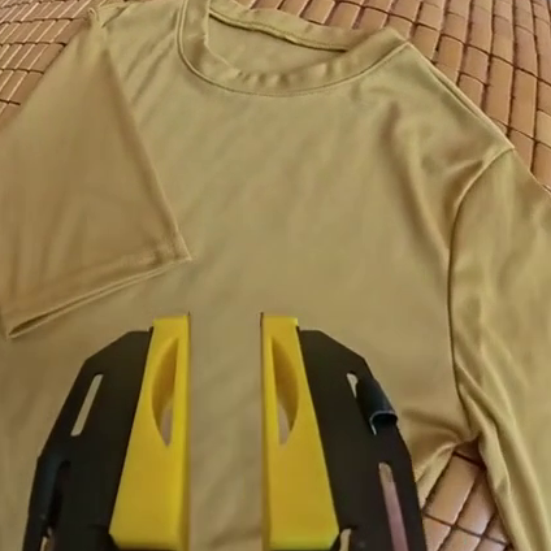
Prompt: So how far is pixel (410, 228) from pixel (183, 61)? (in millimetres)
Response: approx 220 millimetres

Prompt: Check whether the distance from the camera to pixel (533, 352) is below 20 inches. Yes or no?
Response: Yes

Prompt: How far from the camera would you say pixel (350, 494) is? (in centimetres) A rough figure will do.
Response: The camera is 6 centimetres from pixel (350, 494).

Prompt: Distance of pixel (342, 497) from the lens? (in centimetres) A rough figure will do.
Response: Pixel (342, 497) sits about 6 centimetres away.

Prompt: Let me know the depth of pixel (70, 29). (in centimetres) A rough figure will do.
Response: Roughly 30 centimetres.

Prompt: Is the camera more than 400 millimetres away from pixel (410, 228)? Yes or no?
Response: No

